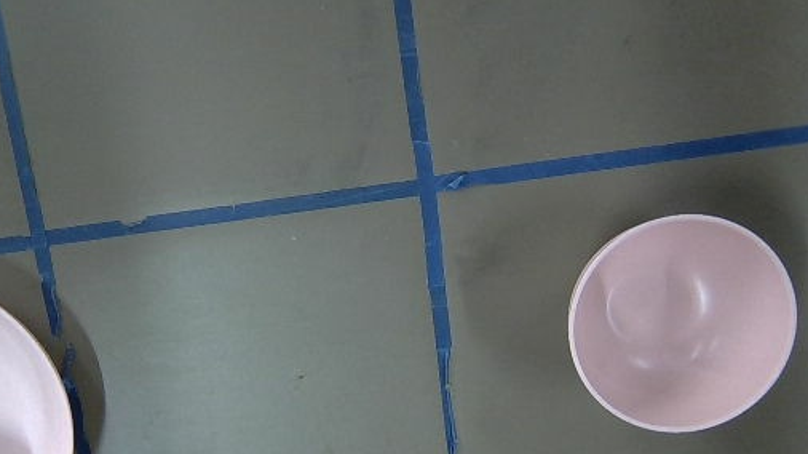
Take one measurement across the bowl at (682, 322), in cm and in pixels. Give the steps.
Physical size ≈ 11.8 cm
Opposite edges: (682, 215), (682, 430)
Size in pixels = 430 − 215 = 215 px
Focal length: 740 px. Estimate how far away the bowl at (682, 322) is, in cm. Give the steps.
Depth = focal length × physical size ÷ size in pixels = 740 × 11.8 ÷ 215 = 40.6 cm
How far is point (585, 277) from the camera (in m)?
0.390
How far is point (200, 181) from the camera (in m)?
0.445
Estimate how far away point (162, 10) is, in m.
0.426
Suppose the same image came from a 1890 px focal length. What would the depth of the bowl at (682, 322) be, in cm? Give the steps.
Depth = focal length × physical size ÷ size in pixels = 1890 × 11.8 ÷ 215 = 103.7 cm
